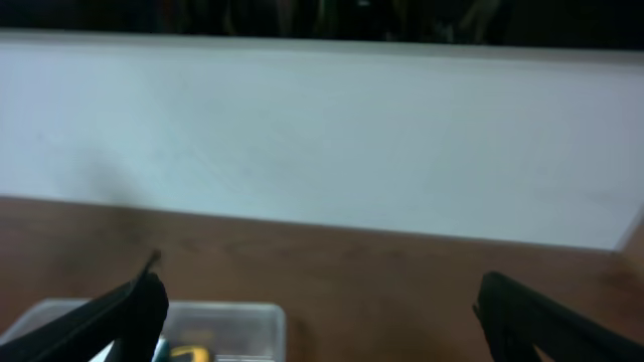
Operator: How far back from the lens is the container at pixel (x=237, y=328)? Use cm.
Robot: Around 42.6 cm.
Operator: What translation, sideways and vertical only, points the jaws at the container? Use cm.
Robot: 10.8 cm left and 28.3 cm down should do it.
